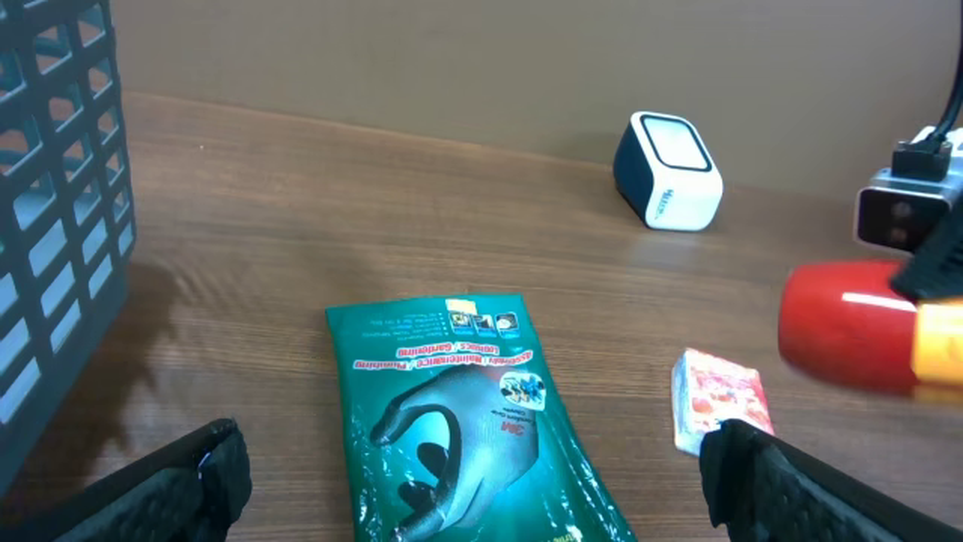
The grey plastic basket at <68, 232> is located 24.5 cm from the end effector's fingertips.
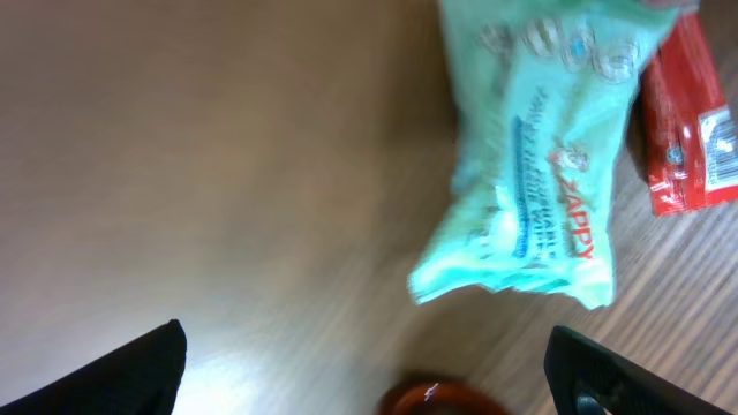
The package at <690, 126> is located 15.6 cm from the end effector's fingertips.
